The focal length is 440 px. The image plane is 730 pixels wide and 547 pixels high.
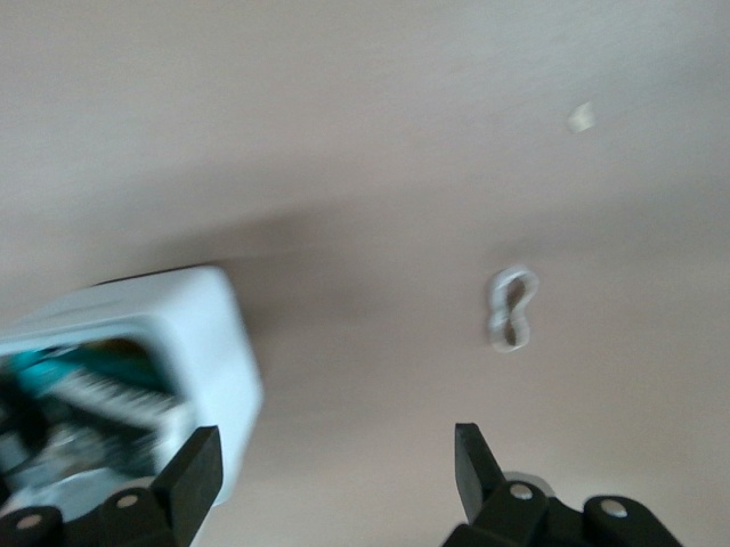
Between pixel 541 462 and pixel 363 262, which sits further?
pixel 541 462

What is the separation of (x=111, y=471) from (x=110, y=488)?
33mm

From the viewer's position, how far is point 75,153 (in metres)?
0.338

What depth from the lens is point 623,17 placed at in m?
0.301

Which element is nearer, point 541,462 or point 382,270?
point 382,270

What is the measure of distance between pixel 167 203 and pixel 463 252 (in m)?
0.242

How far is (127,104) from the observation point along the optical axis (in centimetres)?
32.6

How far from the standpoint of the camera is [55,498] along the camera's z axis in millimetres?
310

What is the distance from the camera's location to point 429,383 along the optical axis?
40.5 cm

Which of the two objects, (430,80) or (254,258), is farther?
(254,258)

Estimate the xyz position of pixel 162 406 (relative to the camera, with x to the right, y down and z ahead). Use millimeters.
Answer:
(-122, 78, 260)

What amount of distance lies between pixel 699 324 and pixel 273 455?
16.19 inches

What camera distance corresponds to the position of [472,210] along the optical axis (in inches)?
13.77

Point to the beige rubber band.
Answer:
(511, 309)

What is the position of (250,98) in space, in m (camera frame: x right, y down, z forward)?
(-0.087, -0.130, 0.324)

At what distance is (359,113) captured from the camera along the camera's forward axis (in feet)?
1.071

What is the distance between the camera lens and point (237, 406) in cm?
33.9

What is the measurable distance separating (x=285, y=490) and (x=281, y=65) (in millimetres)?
401
